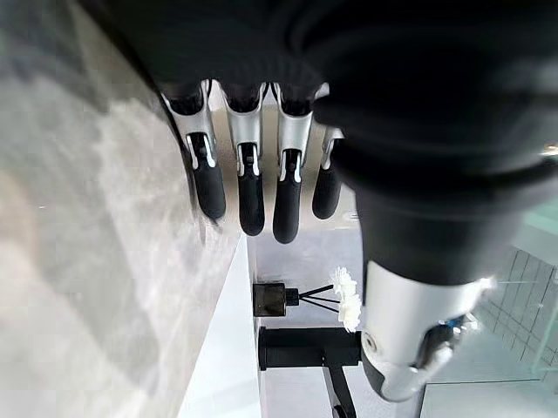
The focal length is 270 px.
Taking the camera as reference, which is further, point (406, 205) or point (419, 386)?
point (419, 386)

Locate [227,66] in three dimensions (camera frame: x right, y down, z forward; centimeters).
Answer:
(-1.5, -3.9, 6.9)

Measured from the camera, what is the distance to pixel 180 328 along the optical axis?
0.344 ft

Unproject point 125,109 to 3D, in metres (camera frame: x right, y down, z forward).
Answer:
(-0.039, -0.028, 0.067)

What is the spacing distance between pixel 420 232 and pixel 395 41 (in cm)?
4.0

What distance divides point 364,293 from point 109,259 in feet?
0.264

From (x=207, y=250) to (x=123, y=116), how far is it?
0.264ft

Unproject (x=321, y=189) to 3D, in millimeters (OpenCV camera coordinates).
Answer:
(19, -19, 146)

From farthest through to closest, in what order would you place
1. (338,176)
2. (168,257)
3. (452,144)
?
(168,257), (338,176), (452,144)

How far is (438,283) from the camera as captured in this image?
0.238ft

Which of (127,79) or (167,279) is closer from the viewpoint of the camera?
(127,79)

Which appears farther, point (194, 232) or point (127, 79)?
point (194, 232)

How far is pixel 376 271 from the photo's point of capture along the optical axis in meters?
0.084

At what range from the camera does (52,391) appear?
4.8cm

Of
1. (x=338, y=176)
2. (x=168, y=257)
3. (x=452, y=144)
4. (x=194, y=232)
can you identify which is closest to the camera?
(x=452, y=144)

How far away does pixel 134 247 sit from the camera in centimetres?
7.2

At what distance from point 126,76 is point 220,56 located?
0.079 ft

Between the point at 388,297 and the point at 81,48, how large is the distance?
3.76 inches

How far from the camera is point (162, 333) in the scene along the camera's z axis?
0.089m

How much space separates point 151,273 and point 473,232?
0.277 ft

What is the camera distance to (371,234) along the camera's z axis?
77mm

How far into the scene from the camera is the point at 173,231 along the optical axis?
96 mm

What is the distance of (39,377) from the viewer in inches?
1.77
